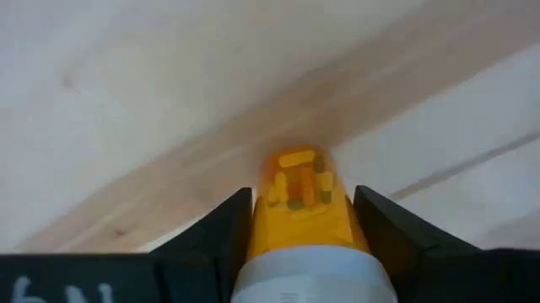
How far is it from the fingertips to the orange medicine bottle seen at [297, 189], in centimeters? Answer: 1.8 centimeters.
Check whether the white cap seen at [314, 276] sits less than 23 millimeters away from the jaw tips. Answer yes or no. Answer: no
